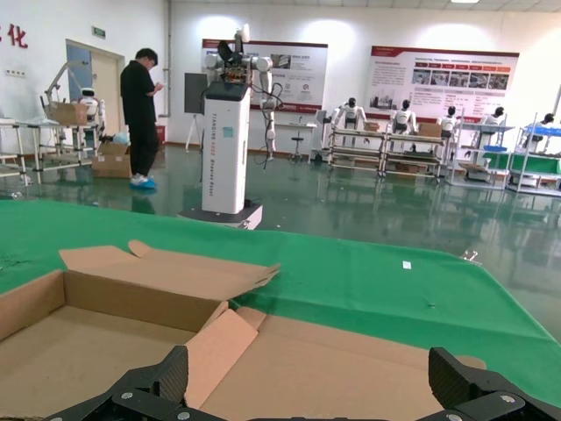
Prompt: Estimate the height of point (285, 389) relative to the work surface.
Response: 0.6 in.

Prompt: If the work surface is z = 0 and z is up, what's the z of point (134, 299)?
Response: 1.3 in.

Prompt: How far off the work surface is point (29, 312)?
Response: 1.0 in.

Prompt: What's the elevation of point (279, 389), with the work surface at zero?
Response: 0.7 in.

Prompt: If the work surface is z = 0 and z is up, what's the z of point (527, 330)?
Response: 0.0 in.

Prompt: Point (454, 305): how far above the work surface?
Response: 0.0 in.

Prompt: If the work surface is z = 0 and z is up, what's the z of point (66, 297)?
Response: 0.7 in.

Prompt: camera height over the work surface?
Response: 11.2 in.

